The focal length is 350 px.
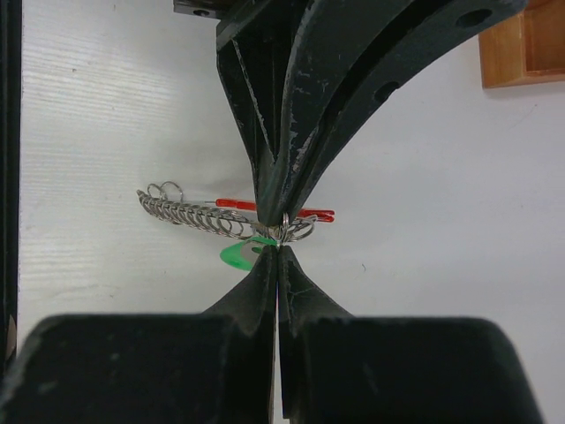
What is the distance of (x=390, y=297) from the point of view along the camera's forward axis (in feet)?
1.246

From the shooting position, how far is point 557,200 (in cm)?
47.0

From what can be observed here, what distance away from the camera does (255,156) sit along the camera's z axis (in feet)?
0.506

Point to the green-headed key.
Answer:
(237, 256)

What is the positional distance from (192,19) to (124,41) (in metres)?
0.058

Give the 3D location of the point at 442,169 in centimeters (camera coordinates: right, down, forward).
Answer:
(18.3, -5.0, 39.2)

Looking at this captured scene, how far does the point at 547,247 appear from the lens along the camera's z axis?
0.470 m

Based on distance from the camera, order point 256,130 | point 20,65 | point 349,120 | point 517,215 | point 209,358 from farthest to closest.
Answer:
point 517,215 > point 20,65 > point 256,130 > point 349,120 > point 209,358

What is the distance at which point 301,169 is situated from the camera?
0.130m

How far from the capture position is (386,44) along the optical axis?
8.8 cm

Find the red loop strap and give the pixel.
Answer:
(309, 214)

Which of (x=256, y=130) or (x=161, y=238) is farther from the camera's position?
(x=161, y=238)

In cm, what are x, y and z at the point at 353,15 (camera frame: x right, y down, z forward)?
(1.5, -4.3, 7.4)

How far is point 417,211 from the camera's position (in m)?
0.383

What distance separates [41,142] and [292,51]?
24.7 cm

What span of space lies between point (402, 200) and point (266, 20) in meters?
0.308

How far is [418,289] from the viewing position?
0.394 metres

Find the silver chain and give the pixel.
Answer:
(191,212)

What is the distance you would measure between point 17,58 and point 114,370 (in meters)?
0.301

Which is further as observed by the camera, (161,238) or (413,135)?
(413,135)
